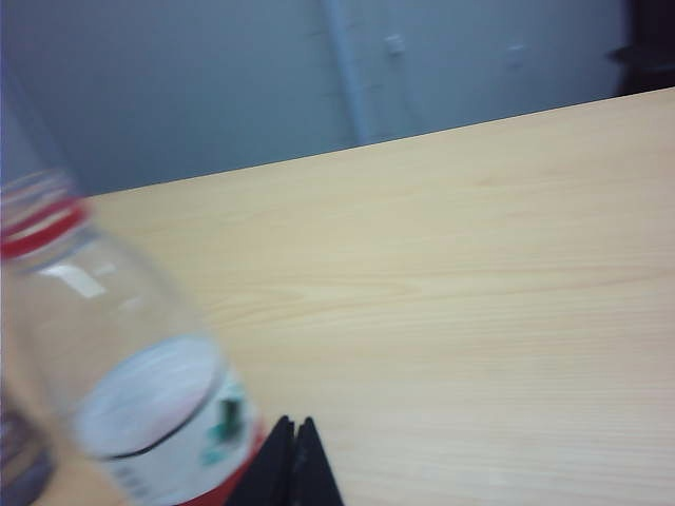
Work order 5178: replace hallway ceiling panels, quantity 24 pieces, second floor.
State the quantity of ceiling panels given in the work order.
24 pieces

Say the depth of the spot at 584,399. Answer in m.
0.289 metres.

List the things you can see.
Bottle, tabletop, wall, vertical pipe, dark gripper tip, dark objects at the edges

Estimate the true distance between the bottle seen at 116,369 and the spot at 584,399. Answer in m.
0.258 metres.

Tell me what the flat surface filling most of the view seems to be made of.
It seems to be made of light-colored wood or a wood-look laminate.

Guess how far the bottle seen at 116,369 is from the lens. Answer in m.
0.182 metres.

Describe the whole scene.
A clear bottle with a red band near its top and a partly white label appears tilted at the left, over a pale wood-grain tabletop that is otherwise mostly bare. A dark, pointed gripper tip pokes in at the bottom, and a blue-grey wall with a vertical pipe is blurred in the background.

